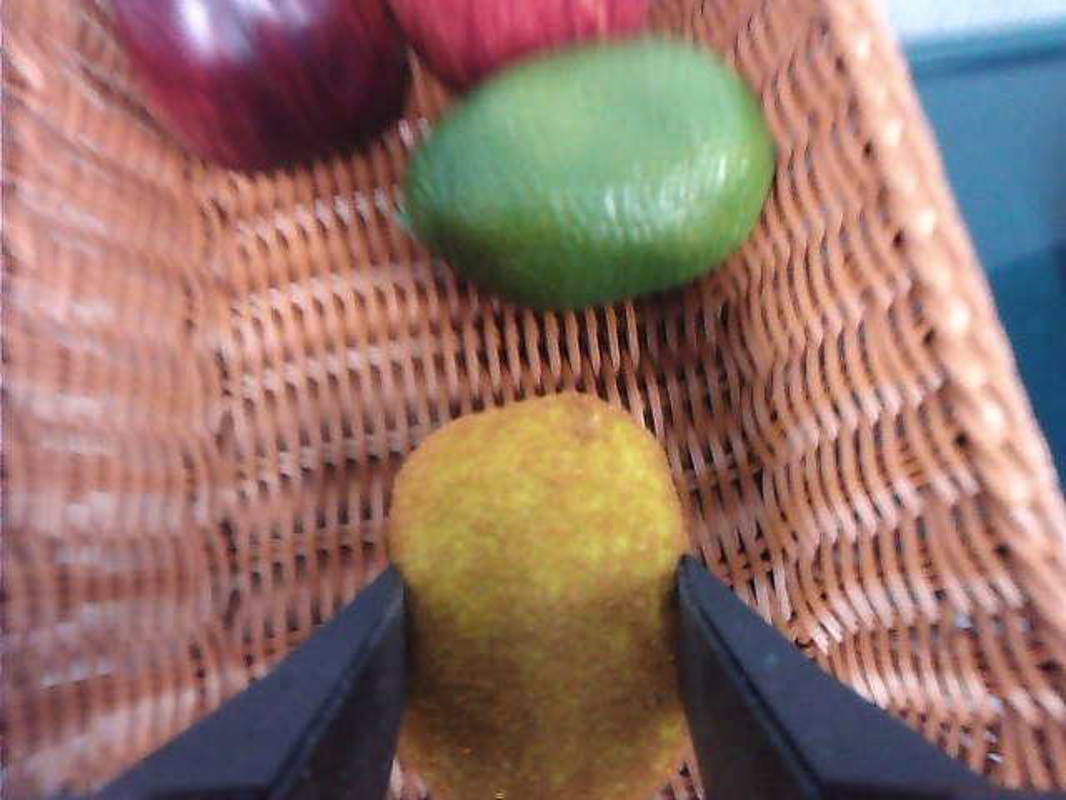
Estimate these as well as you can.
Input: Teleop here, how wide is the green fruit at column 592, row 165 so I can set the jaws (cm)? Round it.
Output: 6
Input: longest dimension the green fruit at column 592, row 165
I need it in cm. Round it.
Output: 8
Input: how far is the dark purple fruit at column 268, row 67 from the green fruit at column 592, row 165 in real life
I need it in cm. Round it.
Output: 7
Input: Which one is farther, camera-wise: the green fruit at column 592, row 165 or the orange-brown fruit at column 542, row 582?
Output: green fruit
